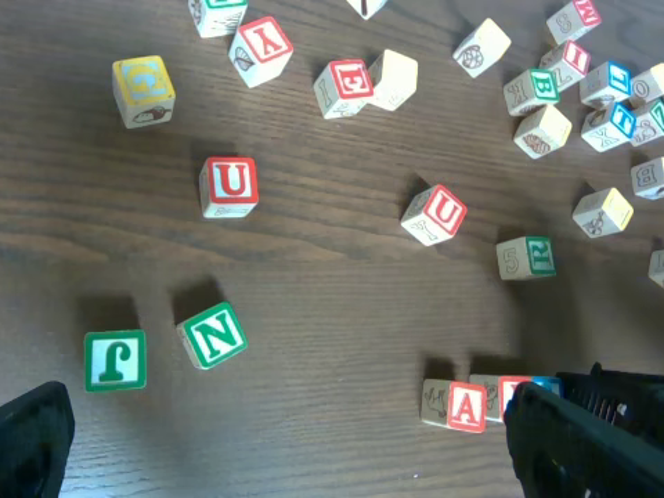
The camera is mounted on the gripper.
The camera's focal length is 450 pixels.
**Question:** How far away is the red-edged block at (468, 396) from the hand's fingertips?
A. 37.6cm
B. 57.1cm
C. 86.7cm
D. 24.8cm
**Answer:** D.

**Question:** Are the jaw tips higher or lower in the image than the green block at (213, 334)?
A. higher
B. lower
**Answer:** B.

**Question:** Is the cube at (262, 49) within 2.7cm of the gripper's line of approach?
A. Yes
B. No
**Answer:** B.

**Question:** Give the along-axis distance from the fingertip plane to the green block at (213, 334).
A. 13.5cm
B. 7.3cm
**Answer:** A.

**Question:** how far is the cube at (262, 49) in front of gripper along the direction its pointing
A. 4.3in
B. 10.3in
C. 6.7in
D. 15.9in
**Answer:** B.

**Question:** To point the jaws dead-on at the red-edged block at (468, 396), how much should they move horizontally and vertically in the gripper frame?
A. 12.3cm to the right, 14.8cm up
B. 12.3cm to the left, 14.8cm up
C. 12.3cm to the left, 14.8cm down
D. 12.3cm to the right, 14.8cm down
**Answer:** D.

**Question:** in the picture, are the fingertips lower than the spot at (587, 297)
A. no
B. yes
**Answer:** B.

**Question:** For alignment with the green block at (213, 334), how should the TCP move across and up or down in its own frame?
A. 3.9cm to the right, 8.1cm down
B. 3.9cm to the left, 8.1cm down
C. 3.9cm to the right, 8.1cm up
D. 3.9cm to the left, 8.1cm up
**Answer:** B.

